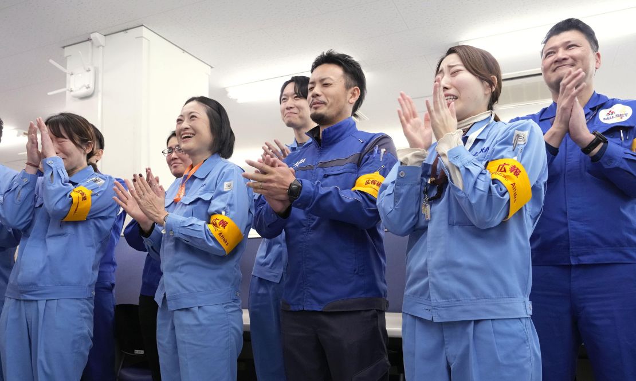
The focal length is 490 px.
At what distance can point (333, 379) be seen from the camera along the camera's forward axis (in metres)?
1.59

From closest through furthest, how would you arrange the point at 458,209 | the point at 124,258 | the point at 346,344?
the point at 458,209 → the point at 346,344 → the point at 124,258

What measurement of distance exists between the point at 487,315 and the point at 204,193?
1.22 meters

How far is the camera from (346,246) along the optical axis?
1.69 metres

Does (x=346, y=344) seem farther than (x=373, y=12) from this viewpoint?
No

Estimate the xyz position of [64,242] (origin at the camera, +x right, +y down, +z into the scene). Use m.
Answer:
(-1.13, 0.23, 2.18)

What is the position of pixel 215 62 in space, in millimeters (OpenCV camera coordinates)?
(-1037, -1296, 4938)

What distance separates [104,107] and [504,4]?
11.4 feet

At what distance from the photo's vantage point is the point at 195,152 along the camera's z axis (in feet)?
6.97

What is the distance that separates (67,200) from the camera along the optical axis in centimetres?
212

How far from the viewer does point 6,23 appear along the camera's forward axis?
13.3 ft

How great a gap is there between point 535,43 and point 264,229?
3763 millimetres

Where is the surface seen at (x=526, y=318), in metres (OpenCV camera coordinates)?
(0.51, 0.31, 1.19)

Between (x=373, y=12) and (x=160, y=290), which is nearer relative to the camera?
(x=160, y=290)

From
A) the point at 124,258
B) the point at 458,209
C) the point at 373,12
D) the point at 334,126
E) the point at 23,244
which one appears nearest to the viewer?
the point at 458,209

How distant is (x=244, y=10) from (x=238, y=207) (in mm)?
2561

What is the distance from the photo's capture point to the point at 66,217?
2162mm

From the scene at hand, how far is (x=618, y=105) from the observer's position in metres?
1.66

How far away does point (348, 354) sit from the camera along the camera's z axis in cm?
154

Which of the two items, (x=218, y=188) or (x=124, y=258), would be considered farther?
(x=124, y=258)

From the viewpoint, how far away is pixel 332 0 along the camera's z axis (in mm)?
3791

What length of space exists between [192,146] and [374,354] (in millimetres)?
1151

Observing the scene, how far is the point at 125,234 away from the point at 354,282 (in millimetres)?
1350
